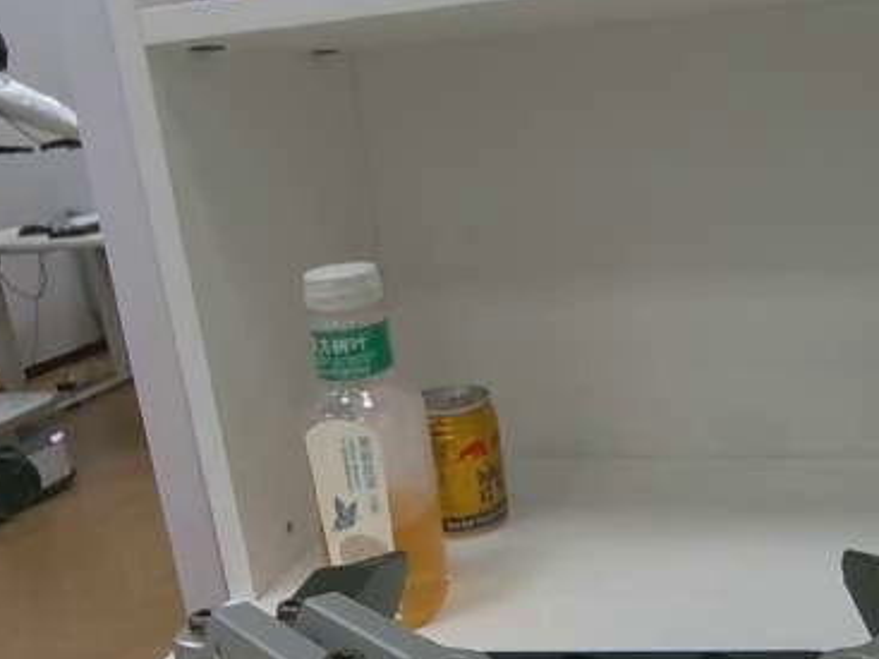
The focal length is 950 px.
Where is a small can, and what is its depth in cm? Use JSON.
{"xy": [461, 413], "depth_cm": 61.3}
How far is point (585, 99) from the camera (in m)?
0.678
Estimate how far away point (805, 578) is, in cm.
54.3
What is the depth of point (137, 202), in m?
0.788
